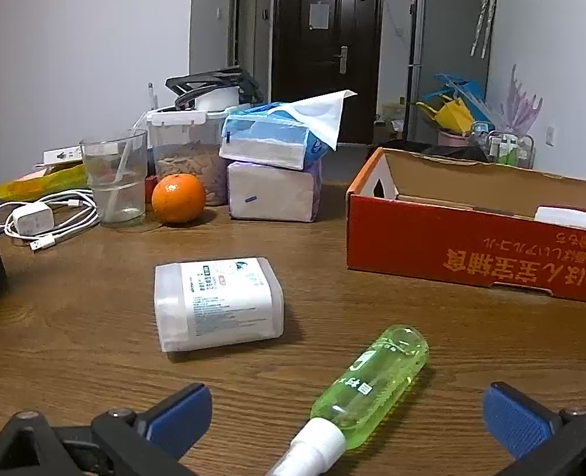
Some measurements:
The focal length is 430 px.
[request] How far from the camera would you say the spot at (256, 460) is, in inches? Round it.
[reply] 8 inches from the camera.
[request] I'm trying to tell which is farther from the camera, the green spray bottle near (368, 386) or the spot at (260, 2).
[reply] Farther: the spot at (260, 2)
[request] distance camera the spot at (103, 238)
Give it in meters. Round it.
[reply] Looks like 0.47 meters.
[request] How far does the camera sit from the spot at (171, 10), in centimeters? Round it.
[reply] 240 centimeters from the camera.
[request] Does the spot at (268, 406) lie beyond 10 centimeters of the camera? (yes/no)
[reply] Yes
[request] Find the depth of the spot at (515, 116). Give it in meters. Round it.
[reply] I'd say 2.13 meters.
